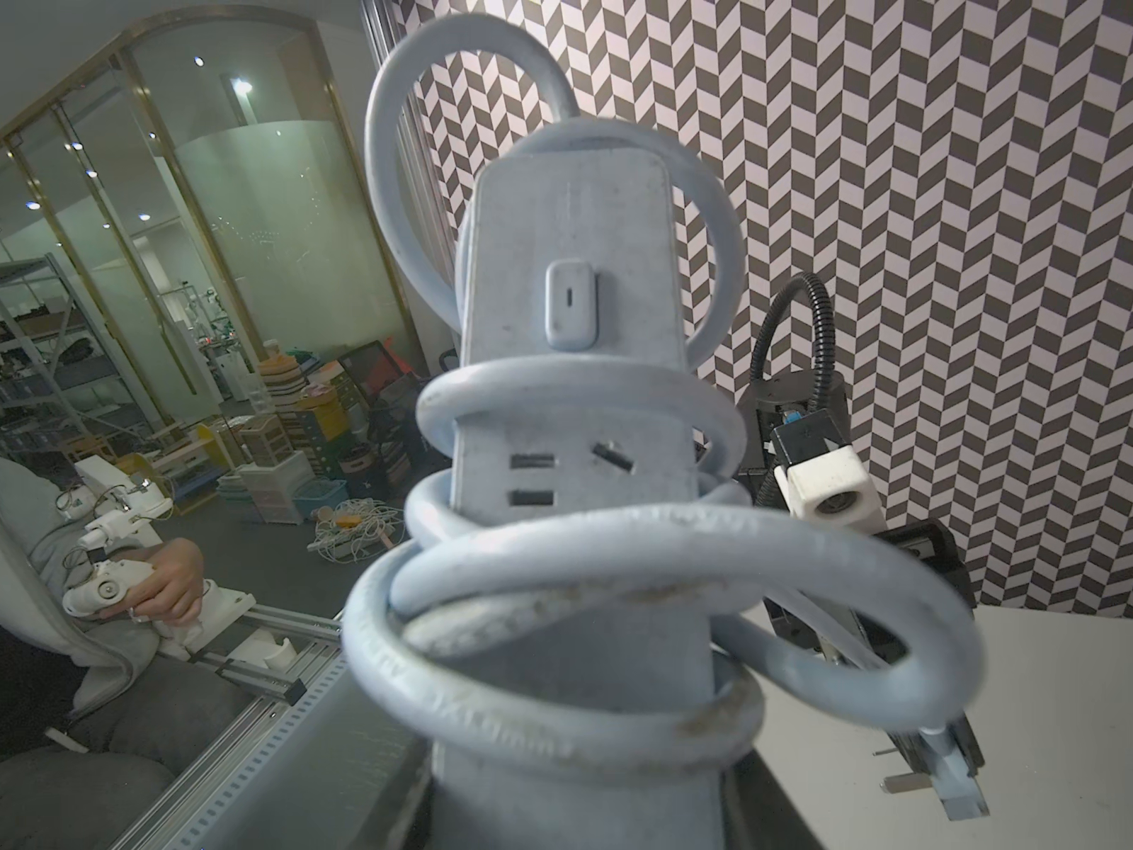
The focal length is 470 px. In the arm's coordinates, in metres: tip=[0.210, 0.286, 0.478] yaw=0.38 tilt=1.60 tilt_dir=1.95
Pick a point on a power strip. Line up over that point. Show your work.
Power strip: at (568, 295)
Going straight down, the gripper lands at: (557, 713)
Offset right in the picture ≈ 0.014 m
Offset up in the picture ≈ 0.024 m
Picture right, in the arm's axes = (cos(yaw), sin(yaw)) = (cos(0.38), sin(0.38)) = (0.929, 0.371)
Picture up, in the arm's axes = (-sin(yaw), cos(yaw)) = (-0.371, 0.929)
Move = offset right × picture right + offset up × picture up = 0.014 × (0.929, 0.371) + 0.024 × (-0.371, 0.929) = (0.004, 0.027) m
New position = tip + move = (0.210, 0.286) + (0.004, 0.027) = (0.214, 0.313) m
Distance to move = √(0.004² + 0.027²) = 0.027 m
Lined up already (within 0.02 m)? 0.027 ≥ 0.02, so no
